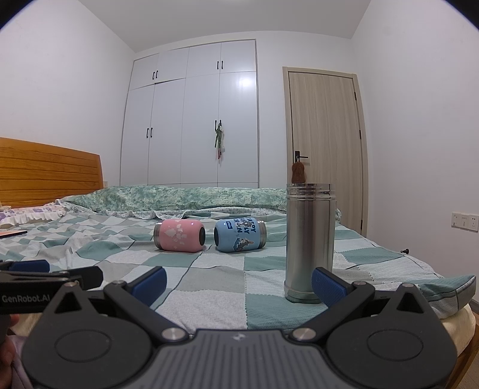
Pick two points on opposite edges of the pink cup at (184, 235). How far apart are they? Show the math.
Actual size ≈ 12.7 cm
Edges: (153, 235), (205, 235)
Size in pixels = 205 − 153 = 52 px
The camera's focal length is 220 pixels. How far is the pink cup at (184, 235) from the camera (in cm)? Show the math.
Distance from the camera = focal length × actual size ÷ size in pixels = 220 × 12.7 ÷ 52 = 53.7 cm
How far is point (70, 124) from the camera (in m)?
1.508
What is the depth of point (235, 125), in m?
2.228
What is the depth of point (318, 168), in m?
2.182
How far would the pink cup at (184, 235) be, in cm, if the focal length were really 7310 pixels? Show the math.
Distance from the camera = focal length × actual size ÷ size in pixels = 7310 × 12.7 ÷ 52 = 1785.3 cm
